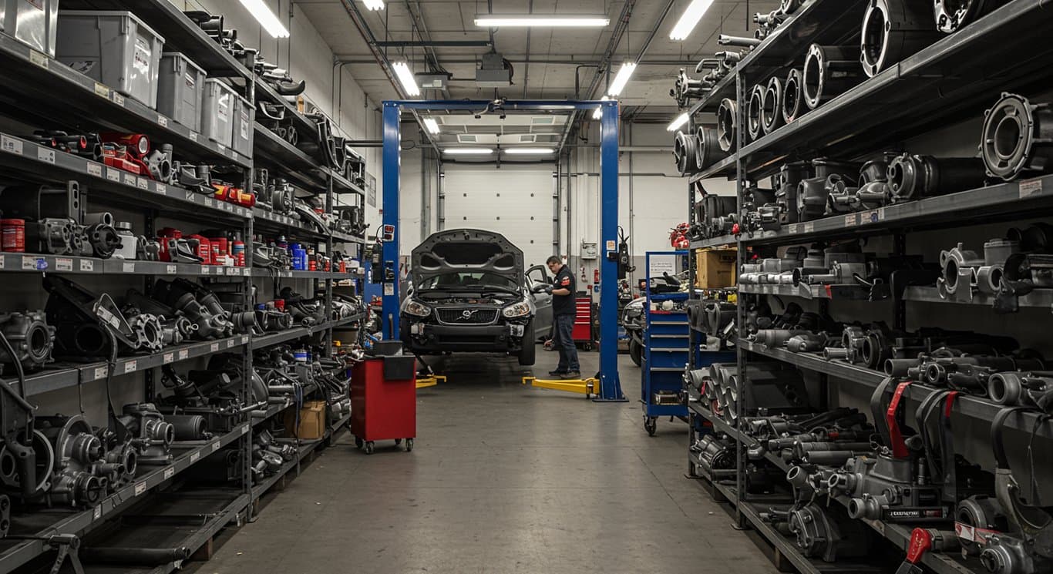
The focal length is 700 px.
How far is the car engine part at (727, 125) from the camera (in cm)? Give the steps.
Edges: (727, 97), (727, 153)
Physical size ~ 37.0 cm
Apparent size = 153 - 97 = 56 px
Depth = focal length * physical size / apparent size = 700 * 37.0 / 56 = 462.5 cm
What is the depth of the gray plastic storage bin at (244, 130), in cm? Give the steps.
Edges: (245, 100), (241, 155)
Physical size ~ 33.1 cm
Apparent size = sqrt((245 - 241)**2 + (155 - 100)**2) = 55 px
Depth = focal length * physical size / apparent size = 700 * 33.1 / 55 = 421.3 cm
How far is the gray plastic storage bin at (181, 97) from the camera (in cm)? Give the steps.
Edges: (183, 54), (176, 121)
Physical size ~ 32.6 cm
Apparent size = sqrt((183 - 176)**2 + (121 - 54)**2) = 67 px
Depth = focal length * physical size / apparent size = 700 * 32.6 / 67 = 340.6 cm
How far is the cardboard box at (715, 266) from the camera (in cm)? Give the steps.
Edges: (695, 268), (736, 268)
Physical size ~ 29.6 cm
Apparent size = 736 - 695 = 41 px
Depth = focal length * physical size / apparent size = 700 * 29.6 / 41 = 505.4 cm
